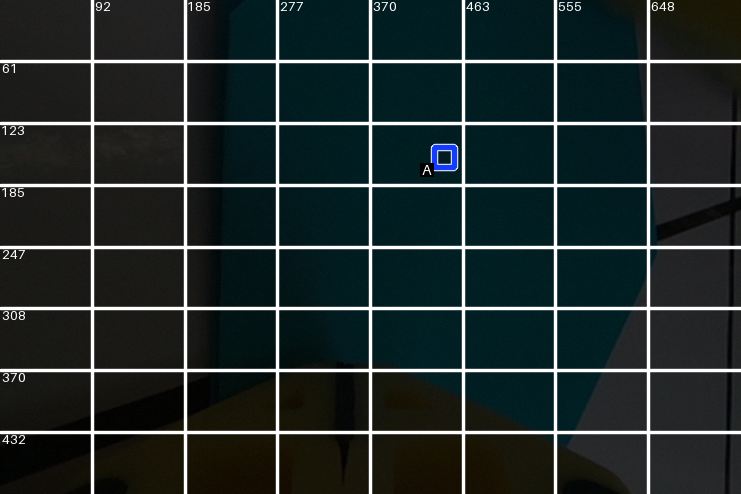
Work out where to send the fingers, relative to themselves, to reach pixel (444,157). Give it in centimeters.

2 centimeters to the right, 2 centimeters up, 3 centimeters forward.

